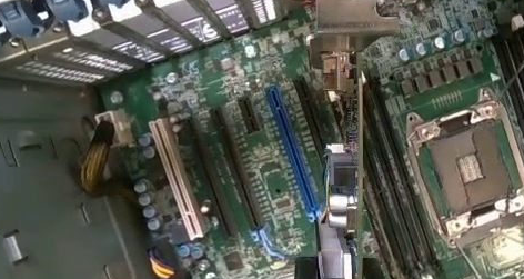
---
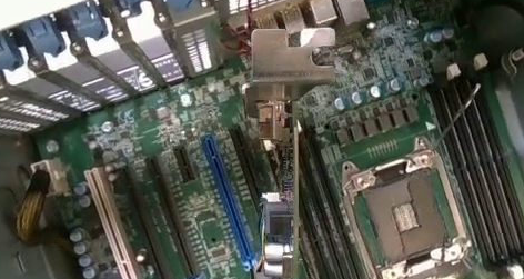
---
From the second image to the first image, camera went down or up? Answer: down
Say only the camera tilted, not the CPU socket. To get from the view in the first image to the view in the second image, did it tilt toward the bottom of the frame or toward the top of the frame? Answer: toward the top of the frame
